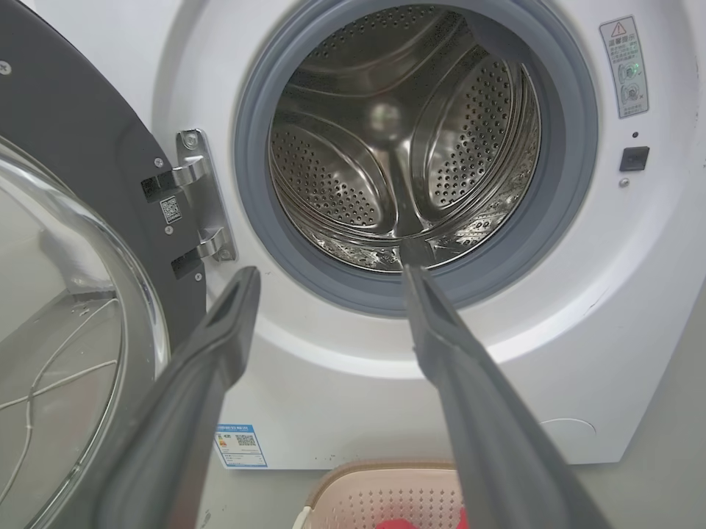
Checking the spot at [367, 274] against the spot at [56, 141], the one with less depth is the spot at [56, 141].
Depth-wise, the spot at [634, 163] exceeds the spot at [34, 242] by 13.4 cm.
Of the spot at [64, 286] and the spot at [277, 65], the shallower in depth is the spot at [64, 286].
